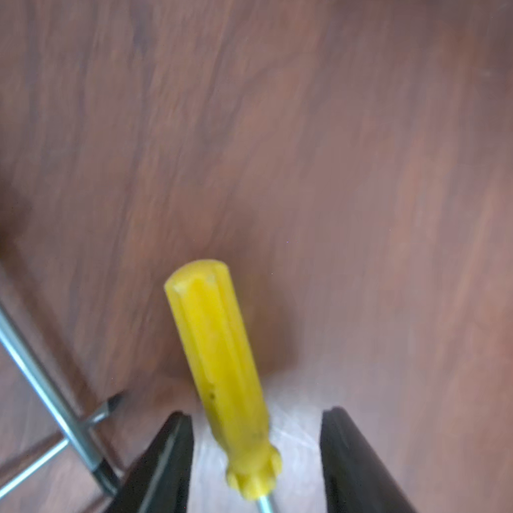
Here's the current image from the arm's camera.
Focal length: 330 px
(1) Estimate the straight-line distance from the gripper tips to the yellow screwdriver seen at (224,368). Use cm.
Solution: Around 1.8 cm.
